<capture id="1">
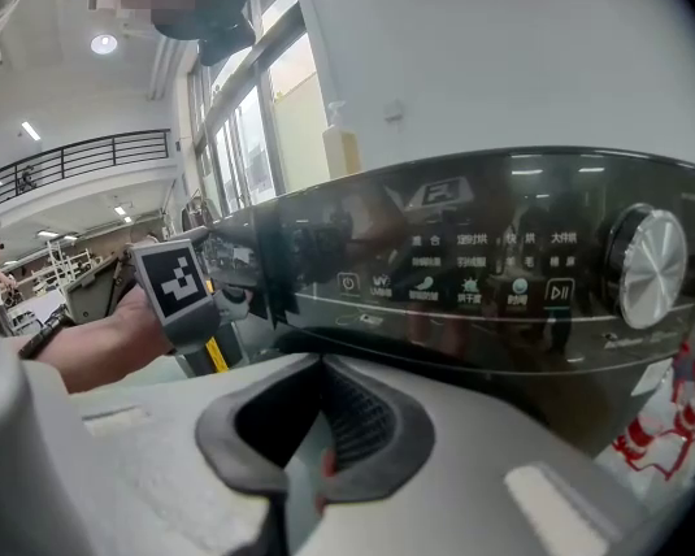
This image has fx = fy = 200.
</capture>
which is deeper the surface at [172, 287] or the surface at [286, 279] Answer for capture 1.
surface at [286, 279]
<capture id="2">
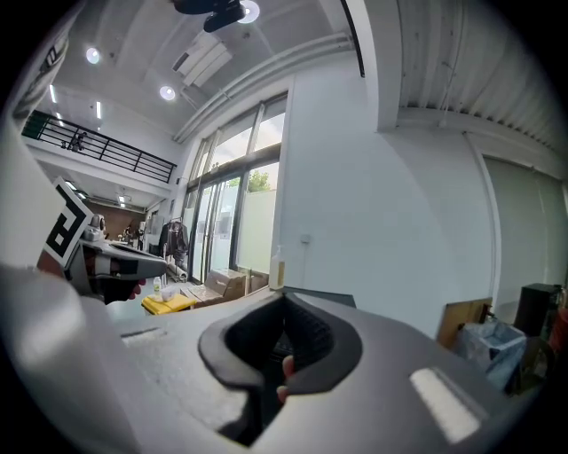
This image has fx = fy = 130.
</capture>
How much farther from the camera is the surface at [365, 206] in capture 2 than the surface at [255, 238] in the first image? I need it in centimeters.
86.0
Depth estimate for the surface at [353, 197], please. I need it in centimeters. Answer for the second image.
109.8
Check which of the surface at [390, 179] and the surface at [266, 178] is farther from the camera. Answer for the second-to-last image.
surface at [266, 178]
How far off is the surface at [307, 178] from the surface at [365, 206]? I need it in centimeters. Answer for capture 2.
63.5
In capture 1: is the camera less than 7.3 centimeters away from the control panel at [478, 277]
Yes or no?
No.
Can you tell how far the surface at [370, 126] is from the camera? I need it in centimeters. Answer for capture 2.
108.2
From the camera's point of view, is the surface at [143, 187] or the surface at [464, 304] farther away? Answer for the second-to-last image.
surface at [143, 187]
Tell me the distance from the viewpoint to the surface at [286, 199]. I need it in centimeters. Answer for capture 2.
143.3
